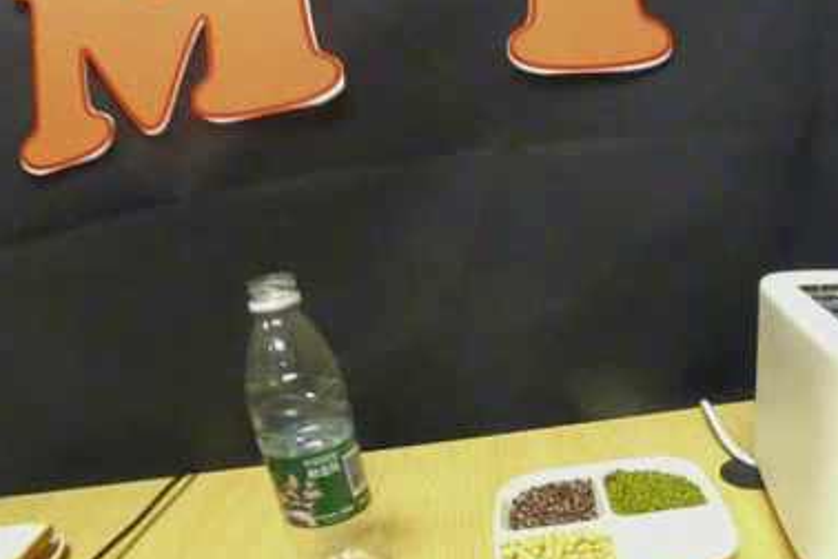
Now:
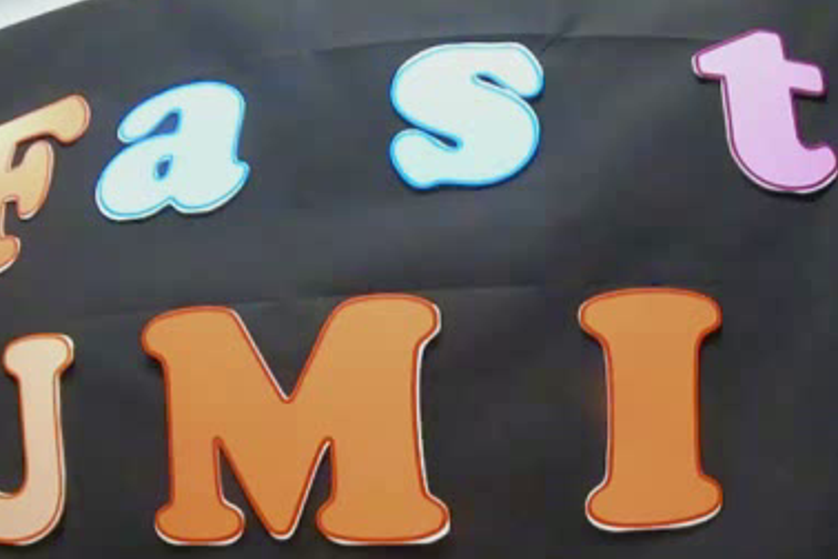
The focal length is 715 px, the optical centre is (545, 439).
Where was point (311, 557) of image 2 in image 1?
[191, 151]
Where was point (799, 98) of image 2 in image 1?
out of view
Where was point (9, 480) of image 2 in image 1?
out of view
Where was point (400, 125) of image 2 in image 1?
out of view
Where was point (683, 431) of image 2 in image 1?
out of view
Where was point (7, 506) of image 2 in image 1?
out of view
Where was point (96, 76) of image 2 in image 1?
out of view
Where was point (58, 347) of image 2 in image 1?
out of view
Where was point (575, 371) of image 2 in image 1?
out of view
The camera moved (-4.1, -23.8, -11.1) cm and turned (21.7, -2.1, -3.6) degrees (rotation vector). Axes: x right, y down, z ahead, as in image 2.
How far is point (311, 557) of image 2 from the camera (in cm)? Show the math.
Match in image 1: (191, 151)
Lens distortion: too large to triangulate
Estimated depth ~ 78.2 cm
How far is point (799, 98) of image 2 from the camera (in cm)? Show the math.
Match in image 1: out of view, so can't triangulate
Estimated depth ~ 80.5 cm
